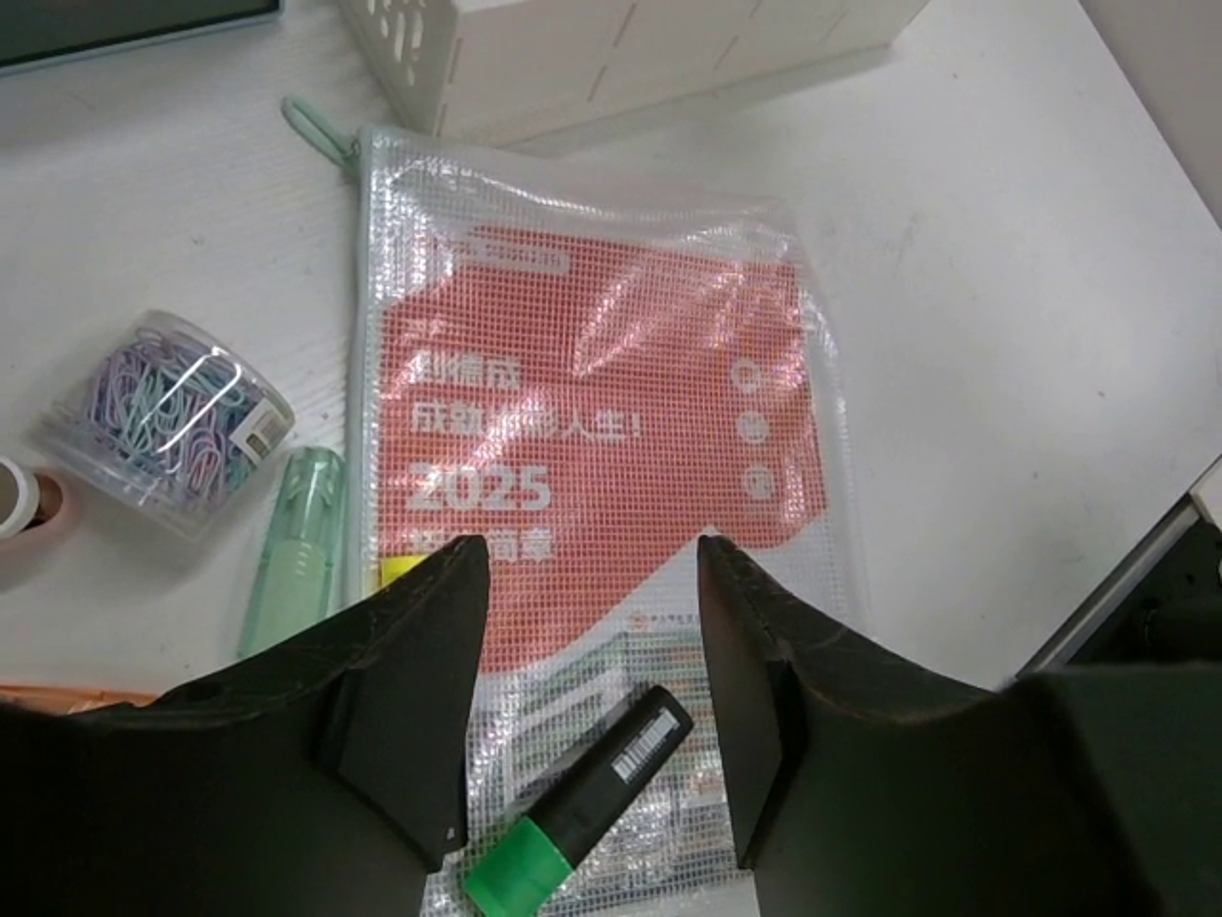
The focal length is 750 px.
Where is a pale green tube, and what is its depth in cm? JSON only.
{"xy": [296, 545], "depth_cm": 26.7}
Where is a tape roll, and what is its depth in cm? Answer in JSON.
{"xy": [21, 501], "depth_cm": 21.6}
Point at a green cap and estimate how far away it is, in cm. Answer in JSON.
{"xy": [518, 872], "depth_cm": 26.1}
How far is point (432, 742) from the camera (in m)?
0.106
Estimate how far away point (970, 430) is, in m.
0.416
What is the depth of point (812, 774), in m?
0.062
